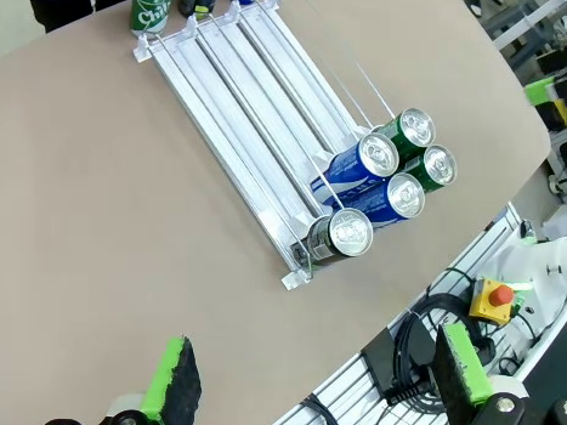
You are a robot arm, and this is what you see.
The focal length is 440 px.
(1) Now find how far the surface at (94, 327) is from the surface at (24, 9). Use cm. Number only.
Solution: 152
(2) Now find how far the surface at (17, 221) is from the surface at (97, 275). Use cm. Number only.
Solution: 12
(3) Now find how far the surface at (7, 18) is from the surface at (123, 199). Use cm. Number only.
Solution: 141
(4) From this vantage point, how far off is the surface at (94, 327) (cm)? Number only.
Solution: 46
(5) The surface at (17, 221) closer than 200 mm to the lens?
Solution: nope
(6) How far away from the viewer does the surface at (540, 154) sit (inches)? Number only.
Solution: 32
